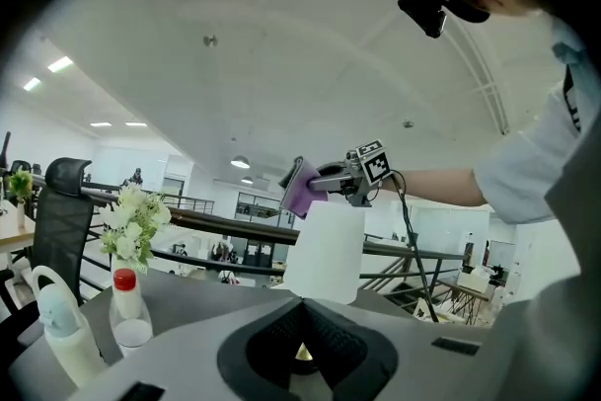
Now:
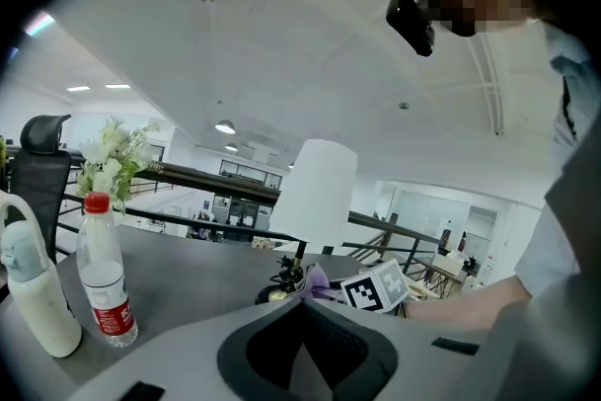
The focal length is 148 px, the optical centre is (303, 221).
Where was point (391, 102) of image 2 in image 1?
[394, 122]
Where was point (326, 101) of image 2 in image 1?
[332, 130]
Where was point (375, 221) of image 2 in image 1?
[391, 249]
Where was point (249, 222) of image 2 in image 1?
[267, 251]
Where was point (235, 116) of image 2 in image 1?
[248, 151]
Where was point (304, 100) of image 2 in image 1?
[311, 131]
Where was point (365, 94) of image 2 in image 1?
[369, 118]
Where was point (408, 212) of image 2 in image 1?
[427, 229]
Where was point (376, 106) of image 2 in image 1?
[381, 128]
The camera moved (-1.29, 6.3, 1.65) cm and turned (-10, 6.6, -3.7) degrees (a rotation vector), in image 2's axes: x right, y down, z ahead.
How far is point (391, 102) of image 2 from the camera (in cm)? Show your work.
In image 1: (394, 122)
Lens distortion: too large to triangulate
Depth ~ 235.5 cm
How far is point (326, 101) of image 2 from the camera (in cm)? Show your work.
In image 1: (332, 130)
Lens distortion: too large to triangulate
Depth ~ 294.9 cm
